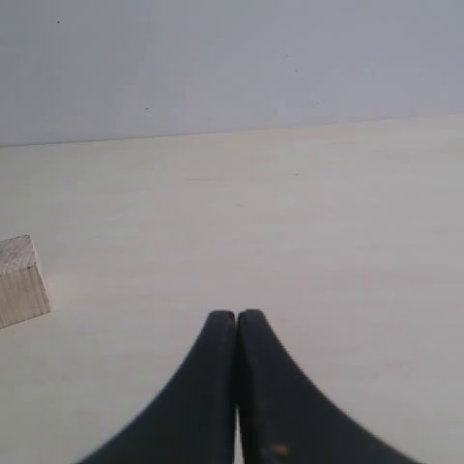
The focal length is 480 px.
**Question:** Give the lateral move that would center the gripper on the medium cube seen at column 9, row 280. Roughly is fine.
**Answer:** 17 centimeters left

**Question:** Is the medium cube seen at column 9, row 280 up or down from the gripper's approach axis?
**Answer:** down

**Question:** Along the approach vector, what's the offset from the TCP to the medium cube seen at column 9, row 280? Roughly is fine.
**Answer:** 23 centimeters

